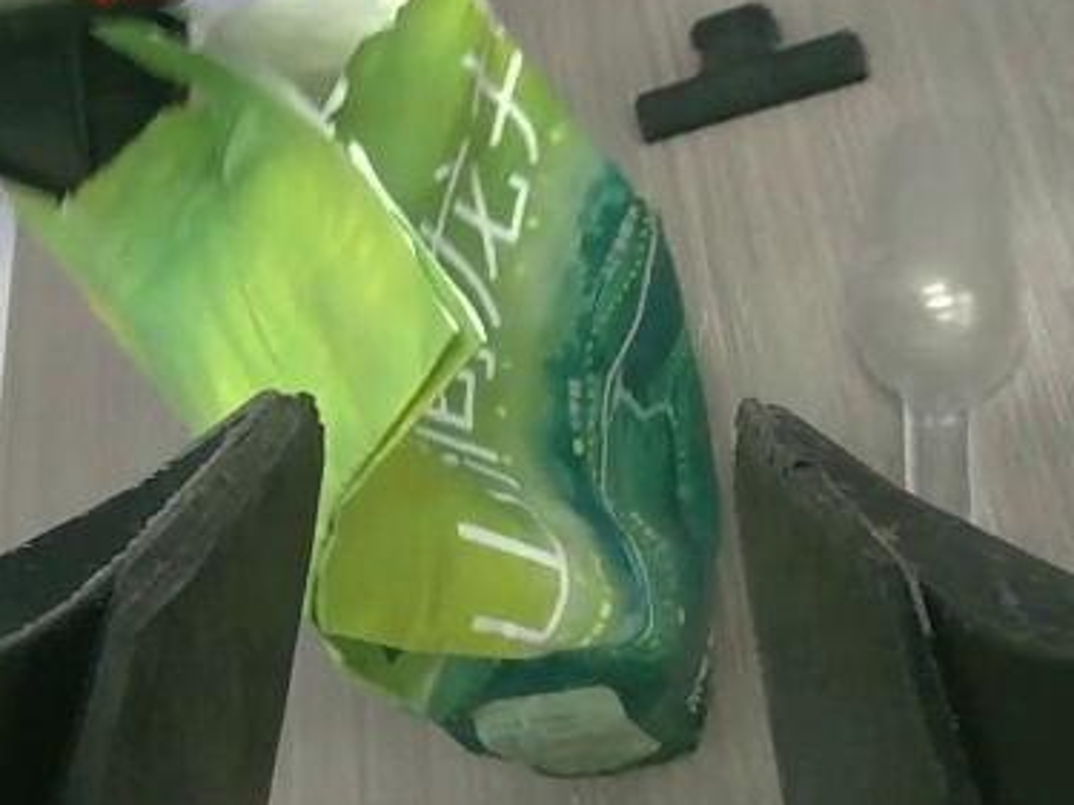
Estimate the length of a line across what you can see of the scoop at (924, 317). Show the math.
True size ≈ 5.9 cm
Endpoints: (857, 317), (1021, 317)
Apparent size = 1021 − 857 = 164 px
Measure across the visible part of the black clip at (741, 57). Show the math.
True size ≈ 4.5 cm
Endpoints: (728, 9), (757, 111)
Apparent size = √((757 − 728)² + (111 − 9)²) = 106 px
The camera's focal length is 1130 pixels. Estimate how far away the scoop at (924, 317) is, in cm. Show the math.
Distance from the camera = focal length × true size / apparent size = 1130 × 5.9 / 164 = 40.7 cm
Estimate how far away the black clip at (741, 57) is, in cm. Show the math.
Distance from the camera = focal length × true size / apparent size = 1130 × 4.5 / 106 = 48.0 cm
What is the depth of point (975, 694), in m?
0.069
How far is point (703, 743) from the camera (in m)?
0.411
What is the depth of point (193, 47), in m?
0.247
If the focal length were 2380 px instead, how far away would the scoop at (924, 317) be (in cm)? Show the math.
Distance from the camera = focal length × true size / apparent size = 2380 × 5.9 / 164 = 85.6 cm
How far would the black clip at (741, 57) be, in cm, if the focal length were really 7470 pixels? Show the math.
Distance from the camera = focal length × true size / apparent size = 7470 × 4.5 / 106 = 317.1 cm
